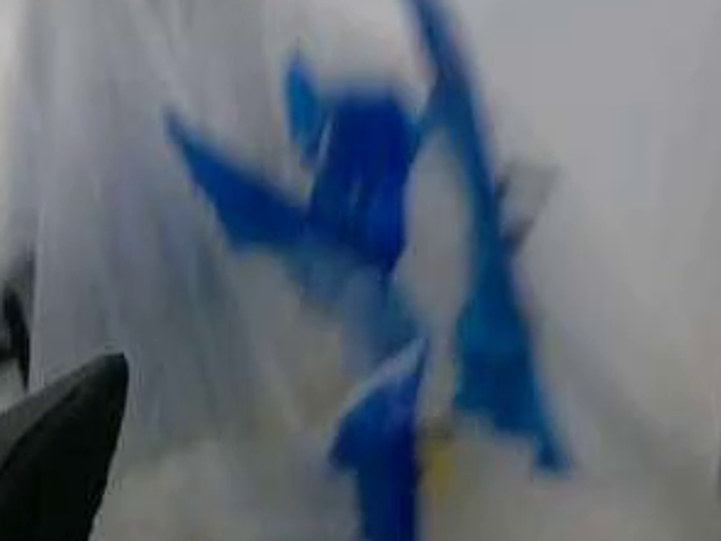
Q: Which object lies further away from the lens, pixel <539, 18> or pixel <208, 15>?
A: Pixel <539, 18>
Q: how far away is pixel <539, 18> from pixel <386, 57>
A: 124 millimeters
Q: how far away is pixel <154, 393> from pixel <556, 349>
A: 319 millimeters
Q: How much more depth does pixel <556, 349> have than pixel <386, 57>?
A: 135 millimeters
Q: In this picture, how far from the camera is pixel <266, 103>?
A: 329 millimeters
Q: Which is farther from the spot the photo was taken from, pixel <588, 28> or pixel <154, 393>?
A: Pixel <588, 28>
